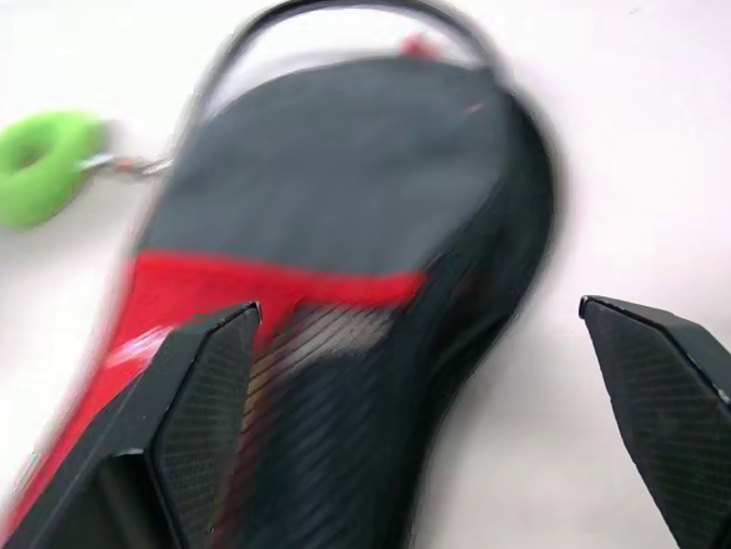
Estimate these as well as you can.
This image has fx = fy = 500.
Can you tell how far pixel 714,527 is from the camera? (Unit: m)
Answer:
0.065 m
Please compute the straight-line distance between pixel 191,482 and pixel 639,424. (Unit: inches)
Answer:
2.8 in
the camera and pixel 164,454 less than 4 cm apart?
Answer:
no
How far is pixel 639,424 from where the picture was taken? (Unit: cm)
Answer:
8.3 cm
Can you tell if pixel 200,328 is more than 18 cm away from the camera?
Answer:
no
